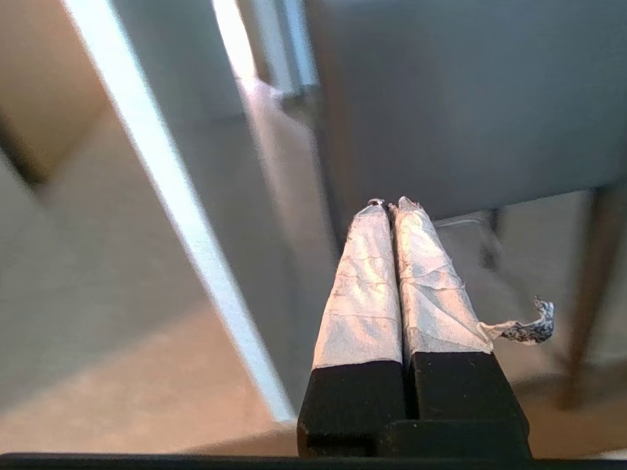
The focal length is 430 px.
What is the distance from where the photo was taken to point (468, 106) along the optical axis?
1.277 feet

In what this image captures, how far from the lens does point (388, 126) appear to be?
15.59 inches

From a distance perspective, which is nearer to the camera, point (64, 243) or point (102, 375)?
point (102, 375)

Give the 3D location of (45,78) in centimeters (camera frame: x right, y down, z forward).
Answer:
(-129.3, -76.2, 217.9)

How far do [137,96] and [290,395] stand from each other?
63.7 cm

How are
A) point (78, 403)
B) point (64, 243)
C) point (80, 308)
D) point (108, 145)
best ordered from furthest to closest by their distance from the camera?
1. point (108, 145)
2. point (64, 243)
3. point (80, 308)
4. point (78, 403)

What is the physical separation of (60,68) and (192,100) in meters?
2.155

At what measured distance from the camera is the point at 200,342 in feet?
3.659

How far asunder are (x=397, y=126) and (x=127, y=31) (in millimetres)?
281

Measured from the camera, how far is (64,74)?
234.1cm

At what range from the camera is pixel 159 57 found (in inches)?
20.02

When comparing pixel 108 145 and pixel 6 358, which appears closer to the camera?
pixel 6 358

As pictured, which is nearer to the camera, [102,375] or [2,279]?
[102,375]

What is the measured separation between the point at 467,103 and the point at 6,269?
1700 mm

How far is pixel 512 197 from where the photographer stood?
463mm

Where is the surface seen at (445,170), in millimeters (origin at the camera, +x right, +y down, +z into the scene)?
(139, -67, 432)

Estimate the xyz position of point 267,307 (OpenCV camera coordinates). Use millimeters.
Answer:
(-85, 141, 830)

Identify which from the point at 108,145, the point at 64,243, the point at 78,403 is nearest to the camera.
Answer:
the point at 78,403

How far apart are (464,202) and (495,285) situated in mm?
697

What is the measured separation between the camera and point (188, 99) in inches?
23.20

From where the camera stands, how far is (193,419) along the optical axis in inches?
37.26

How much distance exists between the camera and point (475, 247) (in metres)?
1.186

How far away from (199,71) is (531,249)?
0.957 meters
